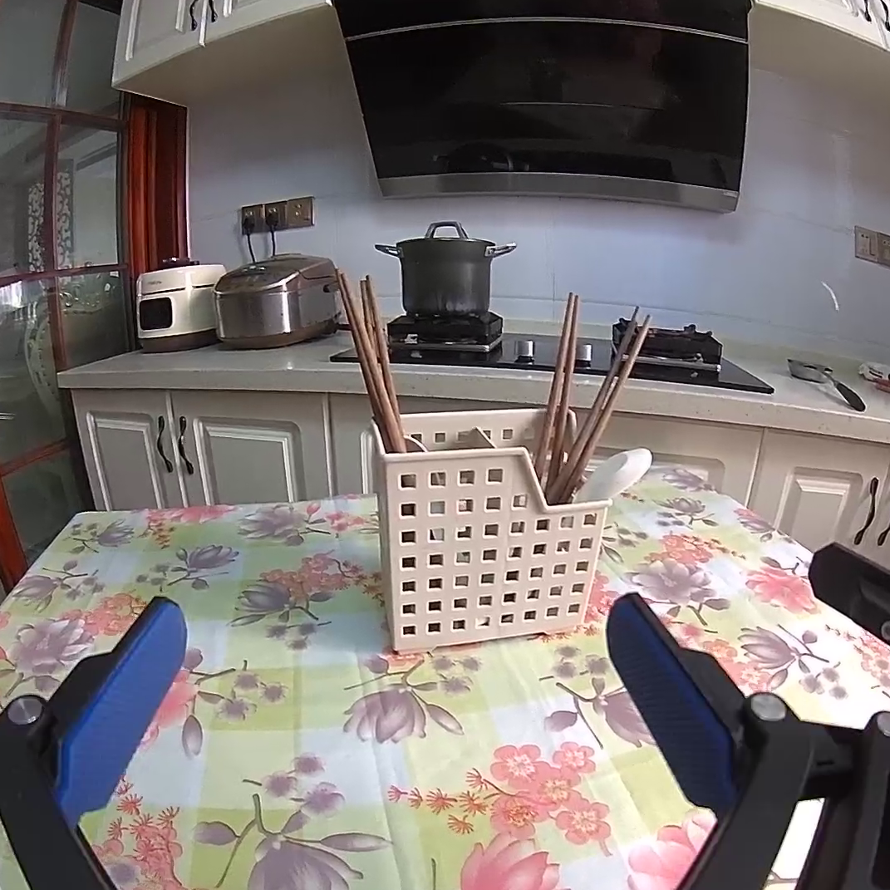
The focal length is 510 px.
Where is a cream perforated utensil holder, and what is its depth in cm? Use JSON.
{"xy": [479, 562], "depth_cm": 31.3}
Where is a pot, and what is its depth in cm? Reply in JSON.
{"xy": [447, 272], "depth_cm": 96.4}
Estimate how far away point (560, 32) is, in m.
0.758
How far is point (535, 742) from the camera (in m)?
0.257
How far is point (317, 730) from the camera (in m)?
0.272
